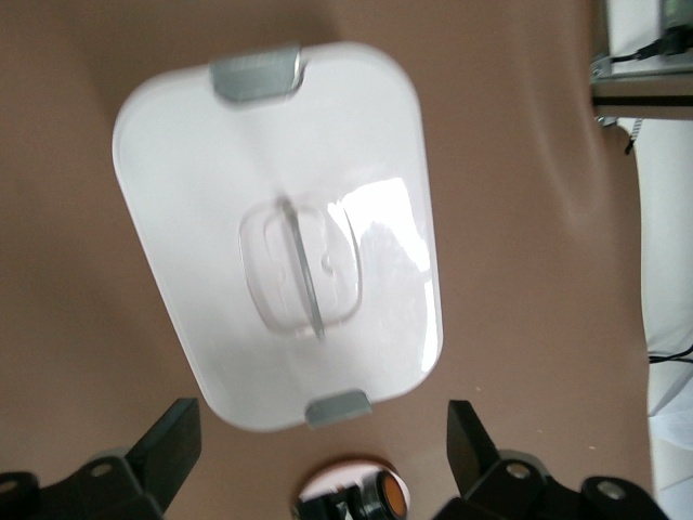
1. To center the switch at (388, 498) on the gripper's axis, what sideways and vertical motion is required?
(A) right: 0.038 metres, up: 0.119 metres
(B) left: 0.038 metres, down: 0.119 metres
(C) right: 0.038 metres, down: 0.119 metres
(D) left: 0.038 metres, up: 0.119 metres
(C) right: 0.038 metres, down: 0.119 metres
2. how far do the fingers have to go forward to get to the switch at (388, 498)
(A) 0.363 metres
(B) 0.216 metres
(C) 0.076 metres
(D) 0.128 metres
(D) 0.128 metres
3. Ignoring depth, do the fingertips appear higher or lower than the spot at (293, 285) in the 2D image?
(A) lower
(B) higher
(A) lower
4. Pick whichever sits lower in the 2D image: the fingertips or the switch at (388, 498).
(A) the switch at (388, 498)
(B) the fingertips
(A) the switch at (388, 498)
